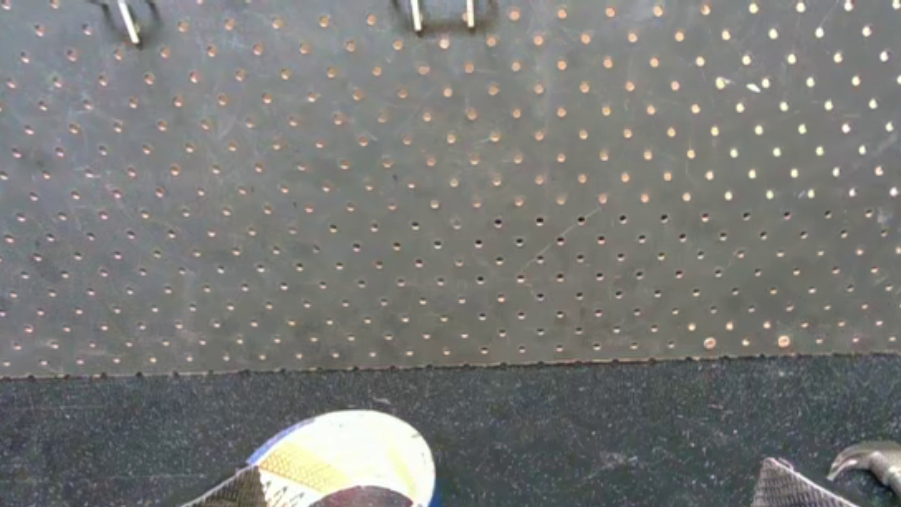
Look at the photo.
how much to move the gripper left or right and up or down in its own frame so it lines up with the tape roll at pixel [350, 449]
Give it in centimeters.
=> Left by 8.7 centimeters, down by 12.9 centimeters.
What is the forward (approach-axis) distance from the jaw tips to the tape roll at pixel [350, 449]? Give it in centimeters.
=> Approx. 13.9 centimeters.
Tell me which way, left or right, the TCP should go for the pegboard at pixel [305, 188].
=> Left.
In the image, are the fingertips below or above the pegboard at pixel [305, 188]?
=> Below.
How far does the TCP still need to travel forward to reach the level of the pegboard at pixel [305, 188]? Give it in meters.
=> Approx. 0.252 meters.
